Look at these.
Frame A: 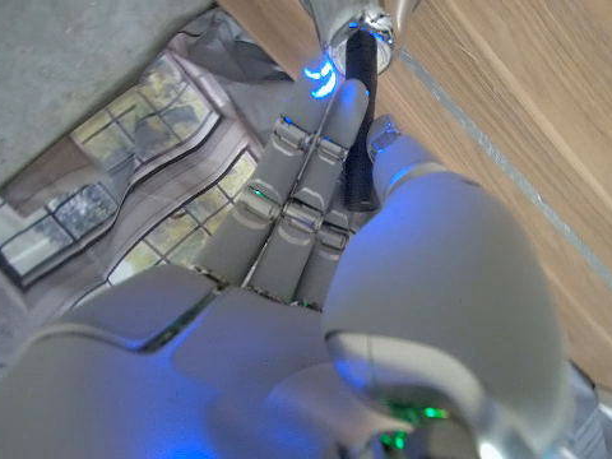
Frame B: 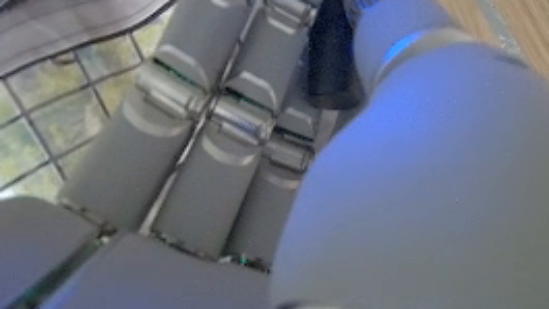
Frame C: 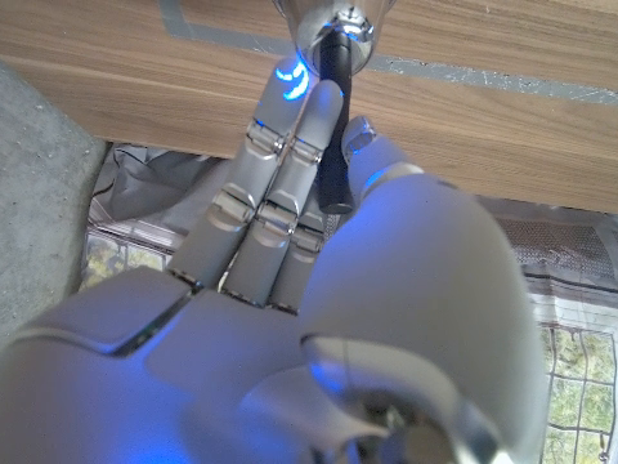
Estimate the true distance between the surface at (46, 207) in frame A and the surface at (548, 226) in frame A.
I get 81 cm.
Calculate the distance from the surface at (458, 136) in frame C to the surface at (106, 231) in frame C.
I get 53 cm.
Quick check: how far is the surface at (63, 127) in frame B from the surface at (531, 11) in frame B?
Approximately 48 cm.
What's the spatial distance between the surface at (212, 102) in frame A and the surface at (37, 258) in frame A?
Looks like 36 cm.
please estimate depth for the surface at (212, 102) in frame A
Close to 55 cm.
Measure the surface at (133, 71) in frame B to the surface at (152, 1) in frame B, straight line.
Best guess: 9 cm.
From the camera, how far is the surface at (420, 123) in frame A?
45 cm or so.
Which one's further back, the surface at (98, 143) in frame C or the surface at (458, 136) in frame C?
My answer is the surface at (98, 143) in frame C.
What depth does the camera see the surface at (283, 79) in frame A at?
Roughly 63 cm from the viewpoint.
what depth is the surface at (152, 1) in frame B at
Depth: 59 cm.
